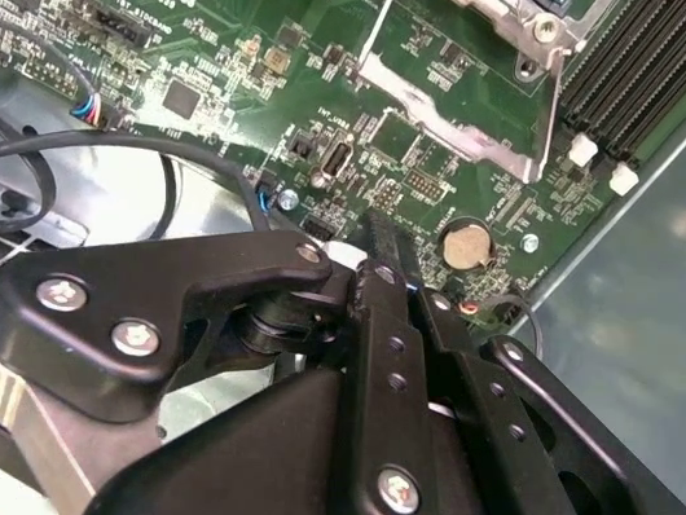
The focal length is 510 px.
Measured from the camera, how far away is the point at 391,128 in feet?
0.636

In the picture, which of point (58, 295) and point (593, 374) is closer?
point (58, 295)

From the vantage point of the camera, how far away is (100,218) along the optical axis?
223 millimetres

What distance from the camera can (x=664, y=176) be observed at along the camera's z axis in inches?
7.61

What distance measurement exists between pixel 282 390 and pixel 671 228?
18.5 cm

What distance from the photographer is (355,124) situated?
7.60 inches

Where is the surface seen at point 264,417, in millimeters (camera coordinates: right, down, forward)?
(-11, 22, 71)

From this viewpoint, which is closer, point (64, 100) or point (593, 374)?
point (64, 100)

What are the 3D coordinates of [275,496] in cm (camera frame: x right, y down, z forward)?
(-0.8, 2.9, 6.1)

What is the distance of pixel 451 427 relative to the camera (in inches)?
3.48

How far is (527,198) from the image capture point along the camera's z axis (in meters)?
0.207

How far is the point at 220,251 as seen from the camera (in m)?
0.099

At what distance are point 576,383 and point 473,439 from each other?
0.181 m

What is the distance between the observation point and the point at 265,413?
7.2 cm

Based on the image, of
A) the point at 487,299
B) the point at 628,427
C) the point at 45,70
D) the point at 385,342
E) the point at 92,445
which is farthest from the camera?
the point at 628,427

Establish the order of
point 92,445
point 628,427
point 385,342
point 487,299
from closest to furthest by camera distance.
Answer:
point 92,445
point 385,342
point 487,299
point 628,427

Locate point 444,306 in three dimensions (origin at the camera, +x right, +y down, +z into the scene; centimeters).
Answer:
(2.6, 1.2, 13.0)

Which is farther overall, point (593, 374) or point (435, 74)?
point (593, 374)

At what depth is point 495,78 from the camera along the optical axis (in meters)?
0.186

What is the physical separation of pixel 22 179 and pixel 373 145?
0.148 metres

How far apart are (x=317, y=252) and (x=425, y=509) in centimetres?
6.7

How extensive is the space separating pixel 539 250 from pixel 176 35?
164 mm

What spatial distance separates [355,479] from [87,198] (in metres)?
0.200
